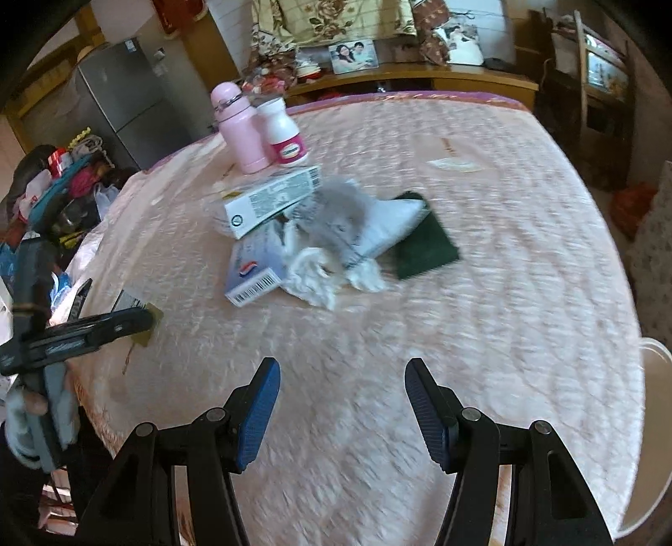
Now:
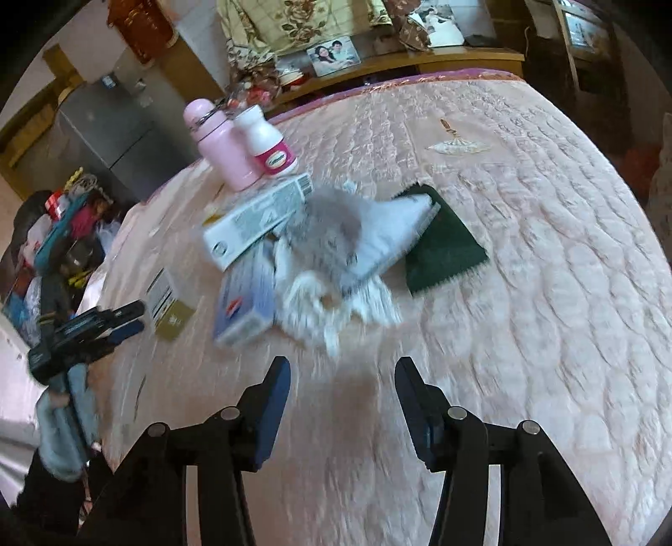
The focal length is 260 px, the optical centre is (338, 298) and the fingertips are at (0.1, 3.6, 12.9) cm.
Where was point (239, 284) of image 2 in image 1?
[252, 251]
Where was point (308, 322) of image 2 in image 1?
[311, 284]
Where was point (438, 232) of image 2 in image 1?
[423, 233]
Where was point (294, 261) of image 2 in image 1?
[300, 239]
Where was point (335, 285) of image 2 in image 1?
[338, 259]
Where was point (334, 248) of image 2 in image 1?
[342, 231]
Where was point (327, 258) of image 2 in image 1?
[333, 238]
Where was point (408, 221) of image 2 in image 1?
[403, 218]
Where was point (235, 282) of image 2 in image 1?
[248, 249]
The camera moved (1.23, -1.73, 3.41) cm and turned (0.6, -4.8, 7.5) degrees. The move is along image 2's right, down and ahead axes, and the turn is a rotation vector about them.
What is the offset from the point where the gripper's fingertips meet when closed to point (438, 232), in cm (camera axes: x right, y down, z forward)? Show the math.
Same point in image 1: (423, 233)
Lens distortion: too large to triangulate
Depth by eye ~ 14.5 cm
Right of the camera ~ 6.0 cm
Down from the camera ~ -3.9 cm
Offset = (right, down, depth) - fingertips = (6.0, -3.9, 14.5) - (0.1, 3.6, 12.9) = (5.9, -7.5, 1.6) cm
Between the fingers? no
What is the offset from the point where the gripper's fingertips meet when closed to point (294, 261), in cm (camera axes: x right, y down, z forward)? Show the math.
Same point in image 1: (300, 239)
Lens distortion: small
Without the rotation = (300, 239) rotated by (-0.6, 4.8, -7.5) degrees = (315, 246)
Shift in x = 315 - 294 = 21 px
Pixels from centre = 315 - 338 = -23 px
Depth = (focal length * move right - pixels from centre * move ahead) / shift = (260 * 1.23 - (-23) * 3.41) / 21 = (319.8 - (-78.43)) / 21 = 398.23 / 21 = 19.0 cm
Right of the camera = (x - centre x) * depth / focal length = (294 - 338) * 19.0 / 260 = -3.2 cm
Down from the camera = (y - centre y) * depth / focal length = (261 - 298) * 19.0 / 260 = -2.7 cm
Offset = (right, down, depth) - fingertips = (-3.2, -2.7, 19.0) - (0.1, 3.6, 12.9) = (-3.3, -6.3, 6.1) cm
Between the fingers? no
